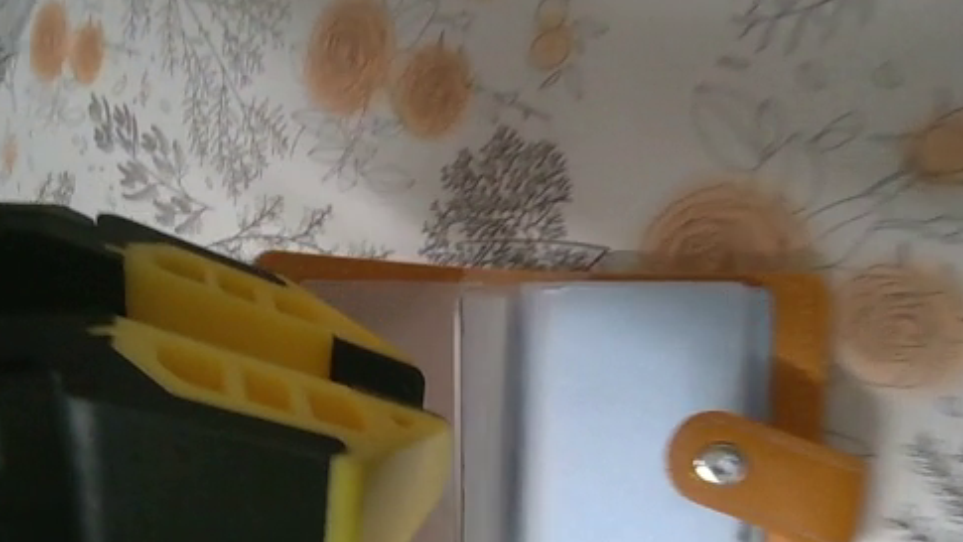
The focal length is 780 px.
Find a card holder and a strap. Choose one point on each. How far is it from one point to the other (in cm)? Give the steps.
Card holder: pixel (799, 376), depth ≈ 17.5 cm
Strap: pixel (771, 483), depth ≈ 16.1 cm
Difference across the image ≈ 2.5 cm
Depth difference = 17.5 − 16.1 = 1.4 cm
Distance = √(difference across the image² + depth difference²) = √(2.5² + 1.4²) = 2.9 cm
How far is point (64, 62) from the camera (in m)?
0.379
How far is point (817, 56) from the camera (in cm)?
17.5
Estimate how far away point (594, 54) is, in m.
0.208
